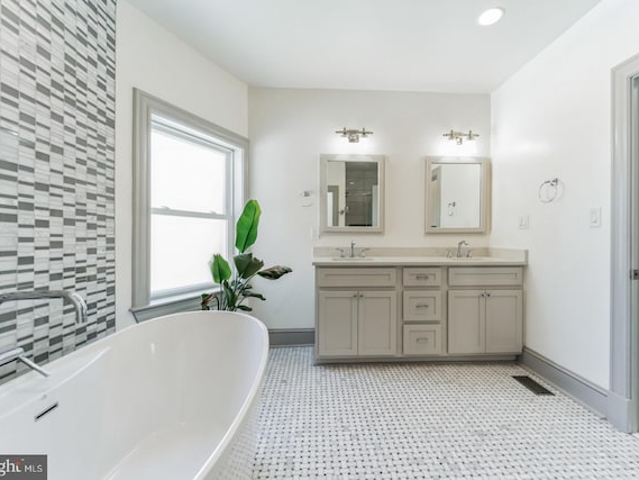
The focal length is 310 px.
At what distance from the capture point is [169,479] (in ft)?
4.25

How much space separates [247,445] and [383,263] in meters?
1.81

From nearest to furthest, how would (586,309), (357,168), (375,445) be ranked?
(375,445), (586,309), (357,168)

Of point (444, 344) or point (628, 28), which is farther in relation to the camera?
point (444, 344)

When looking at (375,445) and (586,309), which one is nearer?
(375,445)

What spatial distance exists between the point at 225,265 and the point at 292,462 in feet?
4.60

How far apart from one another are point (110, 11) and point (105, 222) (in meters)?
1.25

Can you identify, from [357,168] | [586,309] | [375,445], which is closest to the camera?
[375,445]

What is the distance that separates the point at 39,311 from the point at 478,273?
287 cm

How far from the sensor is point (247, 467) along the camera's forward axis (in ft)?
3.39

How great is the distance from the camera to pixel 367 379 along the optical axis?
2.40m

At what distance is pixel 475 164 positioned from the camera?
123 inches

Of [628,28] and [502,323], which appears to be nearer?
[628,28]

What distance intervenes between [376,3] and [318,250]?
2000 millimetres

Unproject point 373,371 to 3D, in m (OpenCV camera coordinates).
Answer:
(0.45, 1.08, 2.54)

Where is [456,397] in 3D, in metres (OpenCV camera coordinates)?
(0.94, 1.08, 2.10)

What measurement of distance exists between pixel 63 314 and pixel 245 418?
123 cm

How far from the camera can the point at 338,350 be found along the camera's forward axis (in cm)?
259

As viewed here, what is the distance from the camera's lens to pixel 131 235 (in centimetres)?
206

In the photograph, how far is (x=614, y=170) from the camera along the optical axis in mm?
1744

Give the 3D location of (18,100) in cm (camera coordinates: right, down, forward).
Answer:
(-126, -59, 135)

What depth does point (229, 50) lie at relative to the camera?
2484 millimetres

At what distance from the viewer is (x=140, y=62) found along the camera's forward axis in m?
2.10
